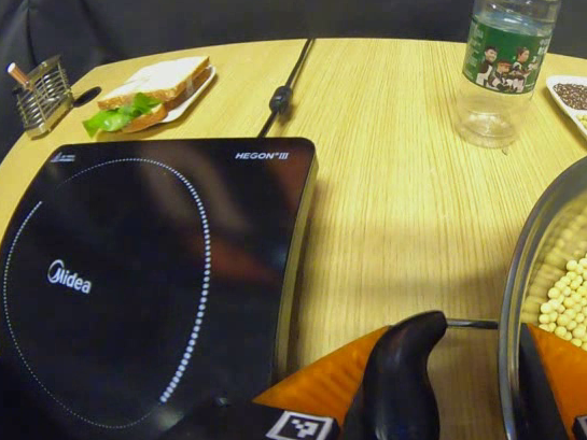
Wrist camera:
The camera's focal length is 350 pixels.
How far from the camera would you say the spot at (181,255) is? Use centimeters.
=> roughly 17.3 cm
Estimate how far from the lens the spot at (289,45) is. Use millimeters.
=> roughly 475 mm
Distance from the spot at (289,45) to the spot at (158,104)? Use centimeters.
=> roughly 25.4 cm
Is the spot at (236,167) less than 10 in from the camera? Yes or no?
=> yes
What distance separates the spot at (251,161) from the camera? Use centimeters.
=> roughly 21.1 cm
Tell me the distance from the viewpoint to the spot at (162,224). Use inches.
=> roughly 7.5 in
